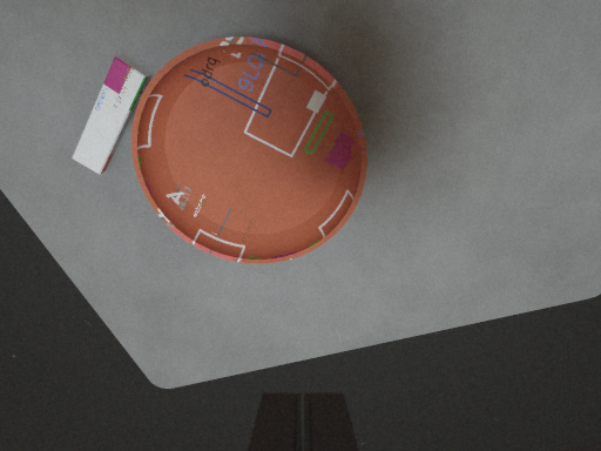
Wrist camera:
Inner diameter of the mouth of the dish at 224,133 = 12 cm
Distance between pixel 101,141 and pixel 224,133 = 7 cm
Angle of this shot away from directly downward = 29°
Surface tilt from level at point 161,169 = 44°
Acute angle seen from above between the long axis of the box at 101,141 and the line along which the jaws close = 55°
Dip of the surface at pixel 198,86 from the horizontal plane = 1°
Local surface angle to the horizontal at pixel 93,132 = 0°
